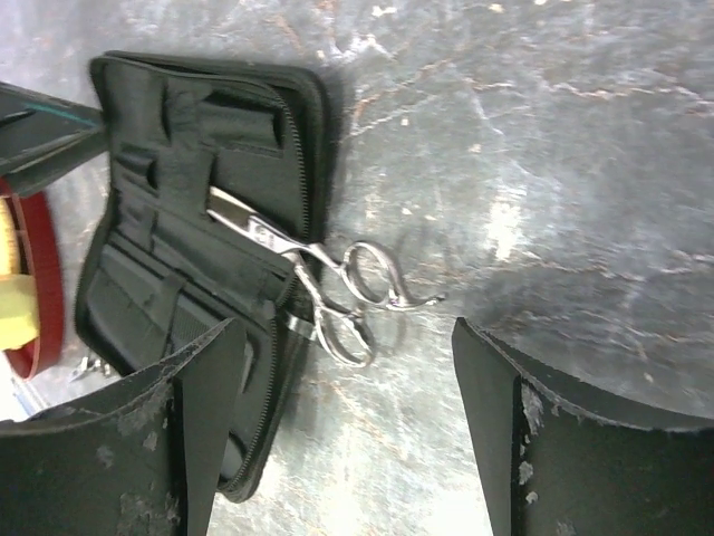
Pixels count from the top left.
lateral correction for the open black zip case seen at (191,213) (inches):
left by 4
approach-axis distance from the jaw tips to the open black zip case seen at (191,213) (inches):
4
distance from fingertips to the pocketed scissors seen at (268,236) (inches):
3
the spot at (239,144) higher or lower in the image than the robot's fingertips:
higher
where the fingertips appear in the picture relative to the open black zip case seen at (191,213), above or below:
below
